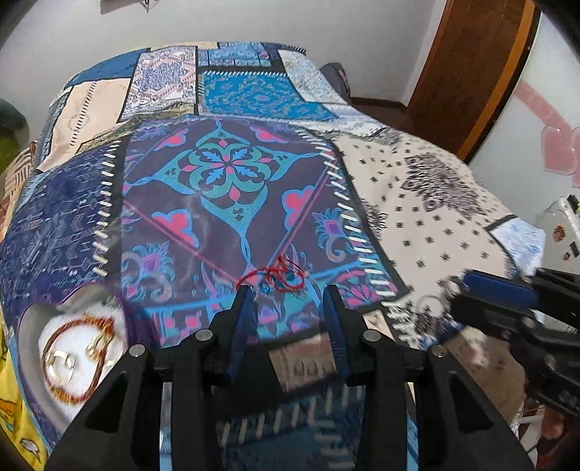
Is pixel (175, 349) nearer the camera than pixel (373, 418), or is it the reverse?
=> pixel (373, 418)
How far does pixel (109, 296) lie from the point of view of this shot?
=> approx. 3.5 in
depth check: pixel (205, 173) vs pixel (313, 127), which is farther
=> pixel (313, 127)
